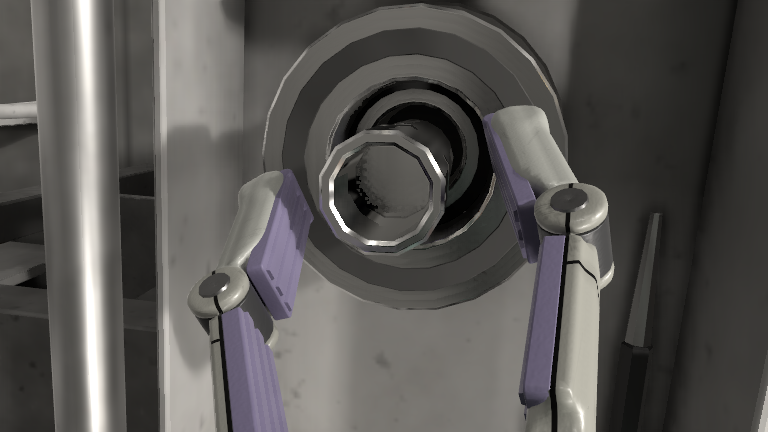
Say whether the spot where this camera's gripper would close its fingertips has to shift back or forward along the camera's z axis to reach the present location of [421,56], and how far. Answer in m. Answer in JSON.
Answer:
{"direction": "forward", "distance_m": 0.036}

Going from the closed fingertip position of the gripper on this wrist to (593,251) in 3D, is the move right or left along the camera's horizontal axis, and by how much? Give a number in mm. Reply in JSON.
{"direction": "right", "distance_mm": 31}

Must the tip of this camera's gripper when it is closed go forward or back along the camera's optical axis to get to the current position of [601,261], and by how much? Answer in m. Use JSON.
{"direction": "back", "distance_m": 0.030}

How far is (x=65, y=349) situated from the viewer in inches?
7.37

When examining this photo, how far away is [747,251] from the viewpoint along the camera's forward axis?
212 mm

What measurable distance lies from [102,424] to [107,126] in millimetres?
98

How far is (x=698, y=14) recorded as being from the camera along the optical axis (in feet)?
0.796

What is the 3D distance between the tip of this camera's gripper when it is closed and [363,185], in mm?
21

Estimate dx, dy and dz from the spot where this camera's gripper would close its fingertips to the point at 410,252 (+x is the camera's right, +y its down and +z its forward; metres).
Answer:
(0.006, 0.014, 0.047)

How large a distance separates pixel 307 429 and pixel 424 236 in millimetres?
217

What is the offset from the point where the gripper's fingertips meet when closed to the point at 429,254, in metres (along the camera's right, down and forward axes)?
(0.011, 0.015, 0.046)

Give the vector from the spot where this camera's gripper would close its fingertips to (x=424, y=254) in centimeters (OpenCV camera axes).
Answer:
(1.0, 1.5, 4.7)

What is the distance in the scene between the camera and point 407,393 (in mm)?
294

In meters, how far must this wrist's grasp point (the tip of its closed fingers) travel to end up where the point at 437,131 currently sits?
0.054

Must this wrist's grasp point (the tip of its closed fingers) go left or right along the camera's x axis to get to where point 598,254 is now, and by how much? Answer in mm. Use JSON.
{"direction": "right", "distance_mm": 34}

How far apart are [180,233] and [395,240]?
0.421ft

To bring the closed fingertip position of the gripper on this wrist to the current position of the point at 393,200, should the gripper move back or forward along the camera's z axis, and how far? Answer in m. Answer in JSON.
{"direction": "forward", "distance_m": 0.019}

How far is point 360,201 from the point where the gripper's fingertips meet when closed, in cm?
1.9

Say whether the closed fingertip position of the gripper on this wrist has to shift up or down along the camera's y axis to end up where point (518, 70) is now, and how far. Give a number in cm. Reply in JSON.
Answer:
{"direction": "up", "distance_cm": 3.7}

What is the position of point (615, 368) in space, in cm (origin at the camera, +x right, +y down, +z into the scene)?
(10.9, 7.2, 27.7)
